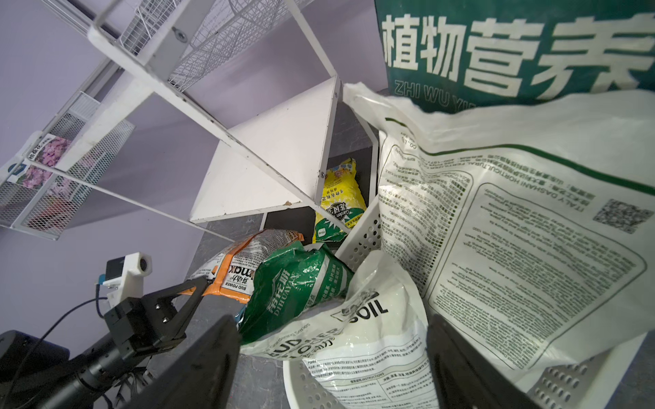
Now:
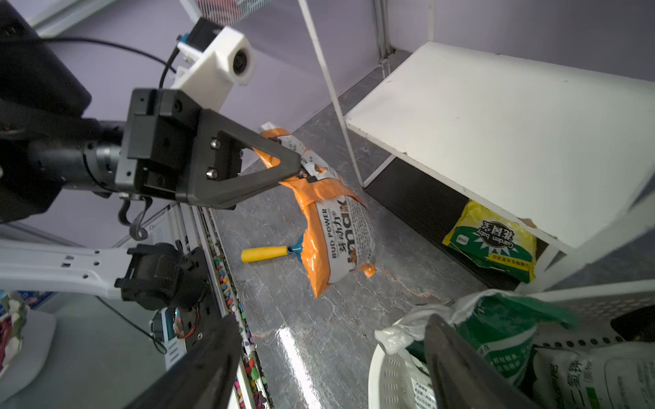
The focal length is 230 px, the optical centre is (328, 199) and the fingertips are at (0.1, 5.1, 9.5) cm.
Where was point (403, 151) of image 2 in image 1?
[223, 213]
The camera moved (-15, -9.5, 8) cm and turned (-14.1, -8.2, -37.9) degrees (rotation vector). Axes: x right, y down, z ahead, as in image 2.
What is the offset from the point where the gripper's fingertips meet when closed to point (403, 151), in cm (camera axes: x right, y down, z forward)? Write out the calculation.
Same point in image 1: (223, 213)
Lens distortion: small
Corrected for the turn = (223, 213) rotated by (14.1, 8.2, 37.9) degrees = (286, 103)
Disparity in x = 286 − 403 = -117 px
Pixels from centre = 286 − 328 = -42 px
Depth = (focal length × move right − pixels from centre × move ahead) / disparity = (230 × (-15) − (-42) × 8) / (-117) = (-3450 − (-336)) / (-117) = -3114 / (-117) = 26.6 cm
Right of the camera ≈ 8.6 cm
Down from the camera ≈ -5.2 cm
Offset = (right, down, depth) − fingertips = (8.6, -5.2, 26.6) − (0.1, 5.1, 9.5) = (8.5, -10.3, 17.1) cm
Between the fingers? no
